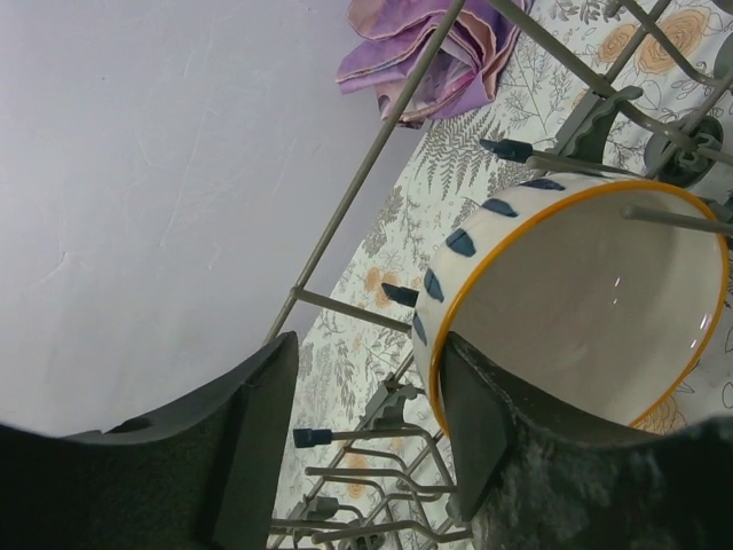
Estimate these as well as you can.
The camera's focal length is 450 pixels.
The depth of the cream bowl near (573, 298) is 18cm.
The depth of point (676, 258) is 16cm.
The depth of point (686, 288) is 16cm.
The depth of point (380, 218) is 54cm.
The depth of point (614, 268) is 17cm.
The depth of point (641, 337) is 18cm.
